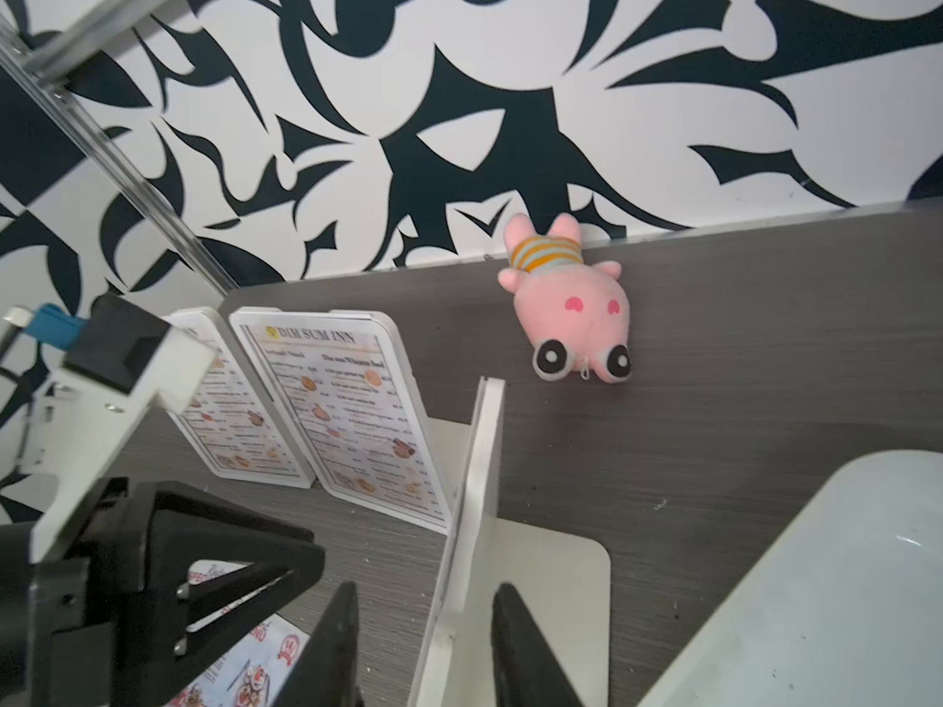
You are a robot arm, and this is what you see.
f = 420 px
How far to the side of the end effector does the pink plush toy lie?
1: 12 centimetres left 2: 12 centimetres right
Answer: 2
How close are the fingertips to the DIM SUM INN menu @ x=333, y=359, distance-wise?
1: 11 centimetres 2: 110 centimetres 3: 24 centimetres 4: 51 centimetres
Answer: 3
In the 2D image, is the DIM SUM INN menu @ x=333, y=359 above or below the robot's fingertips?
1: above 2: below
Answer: 1
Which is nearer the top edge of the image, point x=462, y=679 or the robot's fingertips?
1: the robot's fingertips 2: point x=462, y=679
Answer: 1
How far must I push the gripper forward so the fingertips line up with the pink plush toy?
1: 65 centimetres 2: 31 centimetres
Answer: 2
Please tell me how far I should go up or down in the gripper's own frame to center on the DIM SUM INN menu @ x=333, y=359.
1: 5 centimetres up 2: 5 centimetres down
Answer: 2
